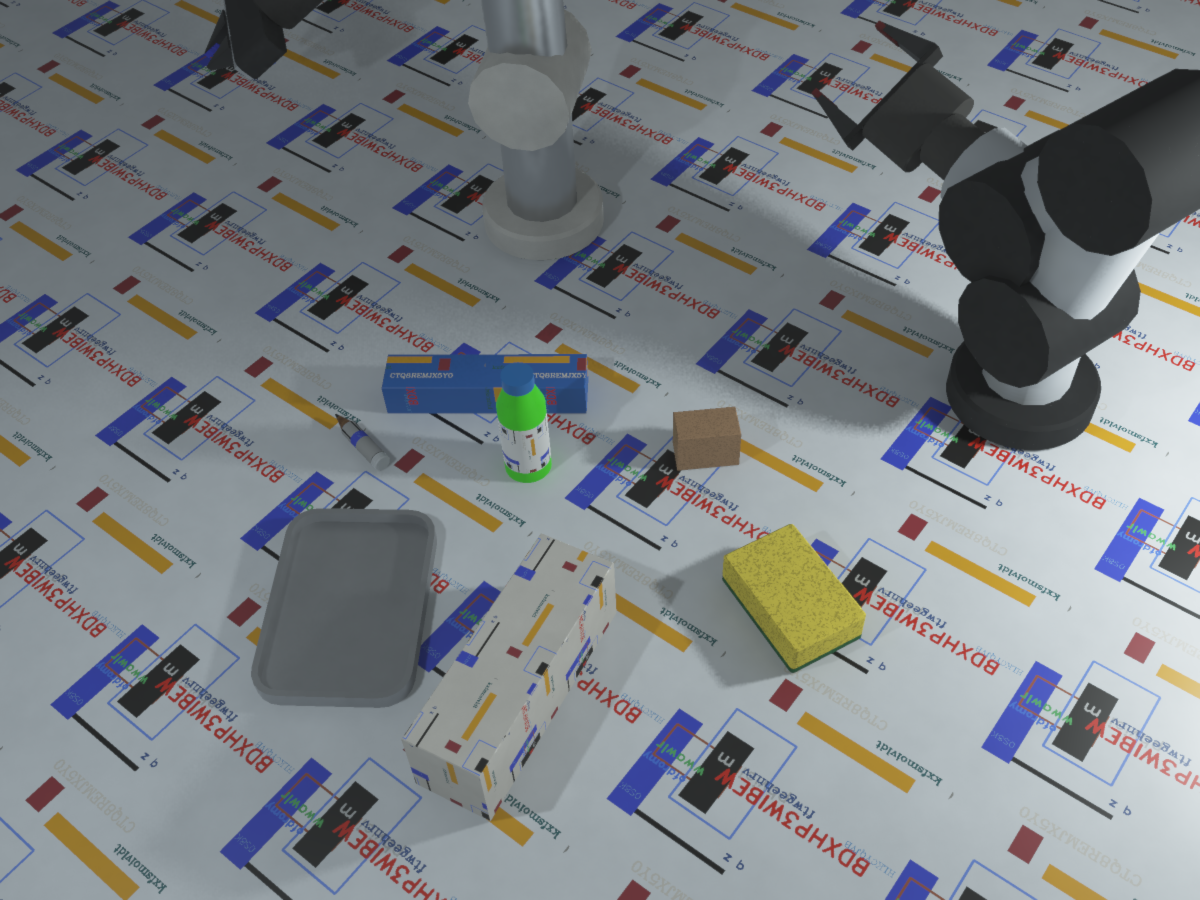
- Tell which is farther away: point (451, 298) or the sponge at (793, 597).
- Point (451, 298)
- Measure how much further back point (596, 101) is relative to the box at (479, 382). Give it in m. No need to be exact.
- 0.4 m
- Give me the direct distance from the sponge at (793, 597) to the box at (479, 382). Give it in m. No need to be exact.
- 0.4 m
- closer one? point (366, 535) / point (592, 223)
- Point (366, 535)
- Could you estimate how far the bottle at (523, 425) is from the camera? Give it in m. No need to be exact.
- 1.2 m
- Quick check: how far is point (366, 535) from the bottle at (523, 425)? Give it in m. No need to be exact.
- 0.2 m
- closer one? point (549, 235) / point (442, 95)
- Point (549, 235)
